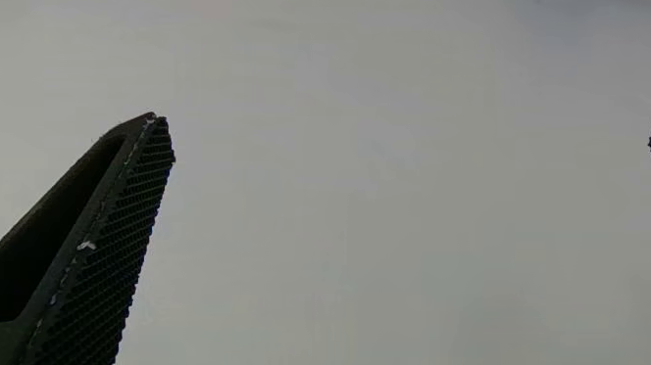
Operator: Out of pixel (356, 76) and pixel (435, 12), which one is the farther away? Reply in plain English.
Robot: That would be pixel (435, 12).
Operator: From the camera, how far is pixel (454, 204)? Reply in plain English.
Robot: I'd say 12.0 inches.
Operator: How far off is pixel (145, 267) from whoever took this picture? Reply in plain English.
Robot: Depth: 10.7 inches.
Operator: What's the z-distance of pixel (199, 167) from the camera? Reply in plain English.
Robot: I'd estimate 12.7 inches.
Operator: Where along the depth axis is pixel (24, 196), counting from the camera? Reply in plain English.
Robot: 12.0 inches, roughly.
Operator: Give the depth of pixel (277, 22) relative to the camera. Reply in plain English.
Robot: I'd estimate 17.1 inches.
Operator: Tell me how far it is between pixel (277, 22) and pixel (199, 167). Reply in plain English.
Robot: I'd say 6.1 inches.
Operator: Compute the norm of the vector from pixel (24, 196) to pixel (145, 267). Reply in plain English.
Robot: Just about 3.1 inches.
